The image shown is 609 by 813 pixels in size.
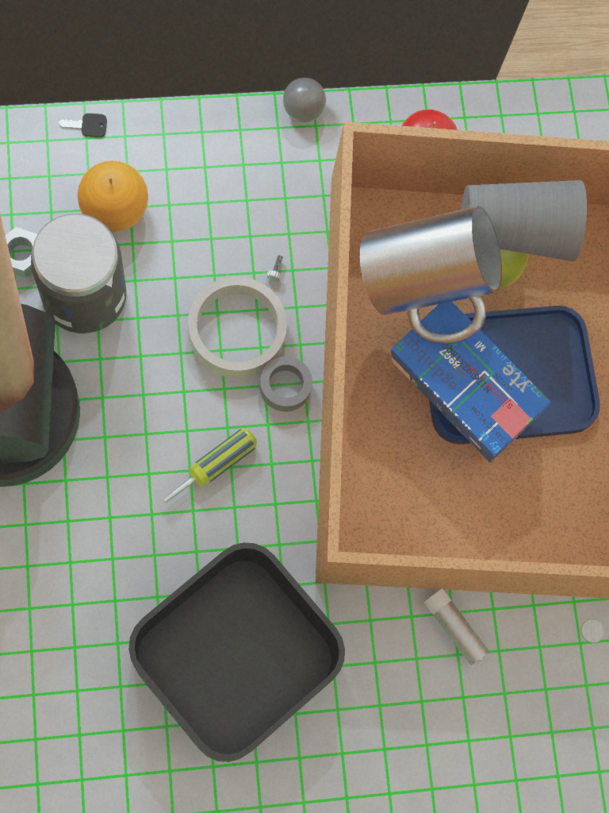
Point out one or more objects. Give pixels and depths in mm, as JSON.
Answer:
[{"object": "bolt", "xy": [275, 272], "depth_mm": 1306}, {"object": "mug", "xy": [433, 267], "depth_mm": 1158}]

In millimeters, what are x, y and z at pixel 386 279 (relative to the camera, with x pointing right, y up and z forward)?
(70, 109, 1176)

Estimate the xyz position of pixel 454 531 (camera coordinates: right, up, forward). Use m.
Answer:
(0.139, -0.115, 1.263)

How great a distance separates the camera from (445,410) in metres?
1.24

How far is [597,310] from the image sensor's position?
133.3 centimetres

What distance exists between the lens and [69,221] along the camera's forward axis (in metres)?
1.20

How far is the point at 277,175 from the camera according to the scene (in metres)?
1.35

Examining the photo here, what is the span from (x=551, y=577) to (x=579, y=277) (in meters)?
0.33

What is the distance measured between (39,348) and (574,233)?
47.5cm

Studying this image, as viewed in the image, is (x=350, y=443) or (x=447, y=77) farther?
(x=447, y=77)

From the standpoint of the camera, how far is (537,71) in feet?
7.24

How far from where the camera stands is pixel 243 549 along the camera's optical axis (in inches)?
46.43

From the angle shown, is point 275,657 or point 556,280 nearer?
point 275,657

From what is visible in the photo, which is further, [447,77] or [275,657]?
[447,77]

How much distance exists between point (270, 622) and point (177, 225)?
1.288 feet

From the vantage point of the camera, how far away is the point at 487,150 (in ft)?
4.13

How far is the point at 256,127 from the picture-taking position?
4.464 feet

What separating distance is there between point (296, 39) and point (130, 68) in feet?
0.80
